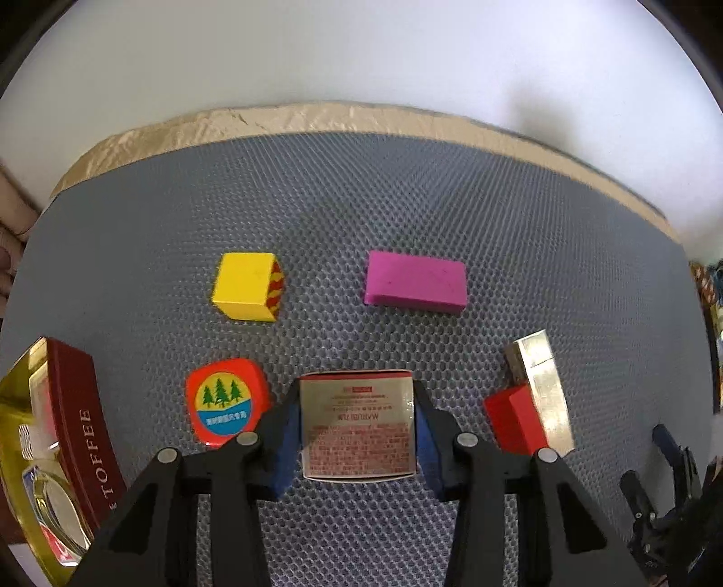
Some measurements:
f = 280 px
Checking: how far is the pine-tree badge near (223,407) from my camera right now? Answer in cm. 12.8cm
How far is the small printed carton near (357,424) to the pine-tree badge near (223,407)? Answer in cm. 7.7cm
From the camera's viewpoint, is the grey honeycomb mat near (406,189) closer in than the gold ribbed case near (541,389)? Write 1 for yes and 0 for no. 0
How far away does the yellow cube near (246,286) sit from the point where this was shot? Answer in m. 0.140m
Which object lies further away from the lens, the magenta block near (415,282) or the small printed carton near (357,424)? The magenta block
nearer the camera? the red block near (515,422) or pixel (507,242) The red block near (515,422)
